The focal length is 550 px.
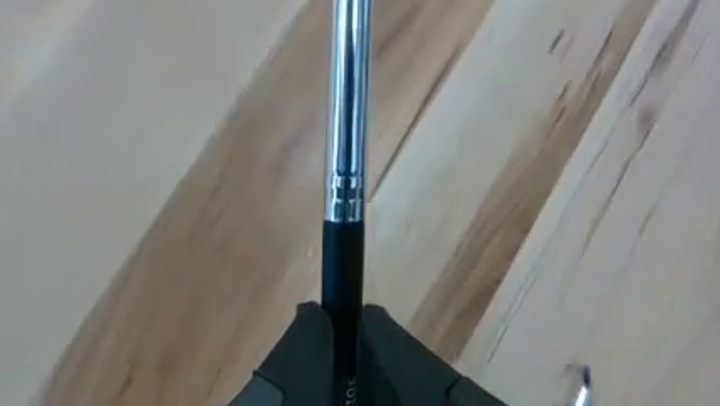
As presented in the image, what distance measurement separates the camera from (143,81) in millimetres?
134

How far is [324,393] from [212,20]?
0.353 ft

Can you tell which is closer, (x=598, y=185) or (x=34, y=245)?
(x=34, y=245)

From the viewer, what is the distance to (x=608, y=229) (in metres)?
0.17

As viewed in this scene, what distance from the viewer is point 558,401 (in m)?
0.16

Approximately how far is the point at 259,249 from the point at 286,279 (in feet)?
0.03

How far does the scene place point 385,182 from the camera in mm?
149

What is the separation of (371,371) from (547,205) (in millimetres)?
100

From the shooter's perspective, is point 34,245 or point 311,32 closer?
point 34,245

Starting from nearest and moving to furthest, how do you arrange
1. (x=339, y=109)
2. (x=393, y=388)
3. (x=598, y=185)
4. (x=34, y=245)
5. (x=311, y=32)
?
(x=393, y=388), (x=339, y=109), (x=34, y=245), (x=311, y=32), (x=598, y=185)

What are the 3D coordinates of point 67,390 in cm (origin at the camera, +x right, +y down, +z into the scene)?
(-6.9, 4.4, 11.8)

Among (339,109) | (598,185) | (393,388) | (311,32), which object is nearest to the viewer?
(393,388)

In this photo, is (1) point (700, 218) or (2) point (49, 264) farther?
(1) point (700, 218)

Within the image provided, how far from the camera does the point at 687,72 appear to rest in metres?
0.18

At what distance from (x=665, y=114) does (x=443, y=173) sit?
0.08 m

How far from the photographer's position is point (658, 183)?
0.575ft

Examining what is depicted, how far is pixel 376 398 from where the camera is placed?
0.08m

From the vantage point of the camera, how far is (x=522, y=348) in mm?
154

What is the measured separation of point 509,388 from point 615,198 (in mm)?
65

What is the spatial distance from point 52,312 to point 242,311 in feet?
0.15

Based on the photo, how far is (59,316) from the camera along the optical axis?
0.12 m

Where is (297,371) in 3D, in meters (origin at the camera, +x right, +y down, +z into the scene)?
(-0.009, 0.023, 0.073)

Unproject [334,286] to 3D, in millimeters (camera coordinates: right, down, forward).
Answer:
(-5, 15, 99)
